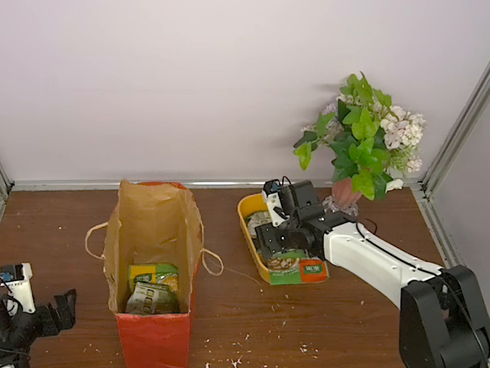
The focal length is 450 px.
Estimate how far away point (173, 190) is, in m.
0.914
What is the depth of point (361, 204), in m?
1.170
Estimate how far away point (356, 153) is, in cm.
85.9
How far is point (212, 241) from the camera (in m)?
1.119
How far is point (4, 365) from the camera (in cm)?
63.6
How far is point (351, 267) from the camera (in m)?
0.663
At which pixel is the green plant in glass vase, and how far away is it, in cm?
(363, 130), 88.8 cm
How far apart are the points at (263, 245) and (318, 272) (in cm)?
15.2
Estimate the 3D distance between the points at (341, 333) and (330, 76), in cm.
56.6
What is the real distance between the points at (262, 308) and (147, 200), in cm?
35.2
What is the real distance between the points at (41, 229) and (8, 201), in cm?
17.7
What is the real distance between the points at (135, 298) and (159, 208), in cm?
19.3
